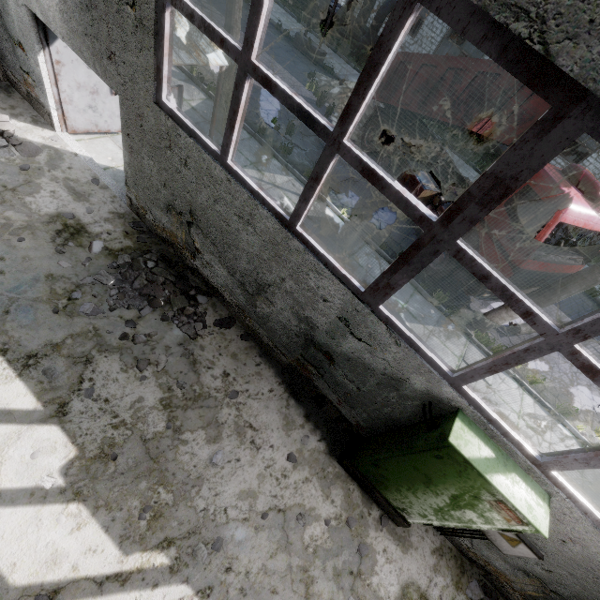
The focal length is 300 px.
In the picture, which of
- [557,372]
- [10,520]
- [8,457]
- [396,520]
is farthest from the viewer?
[557,372]

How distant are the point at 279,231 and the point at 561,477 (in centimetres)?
432

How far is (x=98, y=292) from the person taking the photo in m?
5.10

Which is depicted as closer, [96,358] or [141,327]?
[96,358]

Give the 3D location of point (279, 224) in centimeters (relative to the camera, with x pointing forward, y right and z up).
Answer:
(388, -26, 98)

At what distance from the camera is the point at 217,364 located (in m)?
5.25

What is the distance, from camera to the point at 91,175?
20.6ft

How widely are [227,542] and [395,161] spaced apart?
11224mm

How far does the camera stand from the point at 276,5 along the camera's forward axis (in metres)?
18.2

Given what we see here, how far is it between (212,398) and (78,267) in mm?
3251

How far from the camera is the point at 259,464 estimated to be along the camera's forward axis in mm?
4688

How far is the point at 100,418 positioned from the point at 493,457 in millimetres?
5056

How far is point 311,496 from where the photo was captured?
4742 mm

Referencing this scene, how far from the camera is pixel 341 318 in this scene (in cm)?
405

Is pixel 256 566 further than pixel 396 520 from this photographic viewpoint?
No

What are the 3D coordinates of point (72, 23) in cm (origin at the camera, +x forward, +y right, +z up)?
(437, -331, 402)

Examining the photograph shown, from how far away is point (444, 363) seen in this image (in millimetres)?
3564

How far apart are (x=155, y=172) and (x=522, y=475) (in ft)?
21.8

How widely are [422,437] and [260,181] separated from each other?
7524 mm

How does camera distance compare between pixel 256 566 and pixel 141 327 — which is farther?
pixel 141 327

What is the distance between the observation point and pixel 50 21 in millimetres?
4664

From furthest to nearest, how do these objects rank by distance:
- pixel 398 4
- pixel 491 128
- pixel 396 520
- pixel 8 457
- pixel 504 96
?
1. pixel 491 128
2. pixel 504 96
3. pixel 396 520
4. pixel 8 457
5. pixel 398 4

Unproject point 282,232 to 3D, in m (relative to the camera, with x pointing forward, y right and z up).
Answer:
(3.92, -0.23, 0.88)
